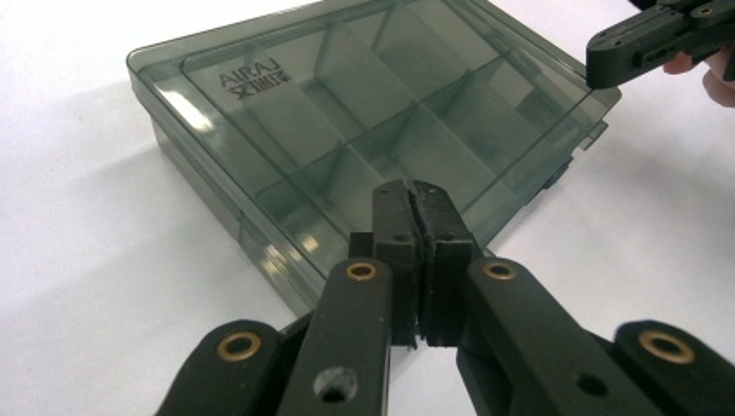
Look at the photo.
<question>For my depth test, please say which of the spot at pixel x=182, y=163 and the box at pixel x=494, y=115 is the farther object. Answer in JSON.</question>
<answer>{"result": "box at pixel x=494, y=115"}</answer>
<question>Is the spot at pixel x=720, y=212 further away from the camera than the lid at pixel x=347, y=130? Answer in JSON.</question>
<answer>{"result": true}</answer>
<question>What's the distance from my viewpoint to the spot at pixel x=449, y=71, in inches? A rough figure will do. Answer in JSON.</question>
<answer>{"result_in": 8}</answer>
<question>Between the spot at pixel x=96, y=130 and the spot at pixel x=129, y=309, which is further from where the shot was taken? Answer in JSON.</question>
<answer>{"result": "spot at pixel x=96, y=130"}</answer>
